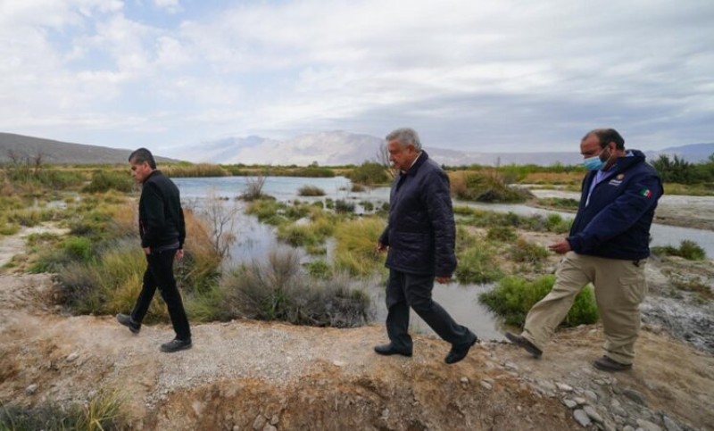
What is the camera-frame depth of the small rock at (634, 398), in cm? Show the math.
Edges: (622, 391), (645, 404)
True size across the view: about 20.8 cm
Size in the image = sqrt((645 - 622)^2 + (404 - 391)^2) = 26 px
Focal length: about 390 px
Depth = focal length * true size / size in the image = 390 * 20.8 / 26 = 312.0 cm
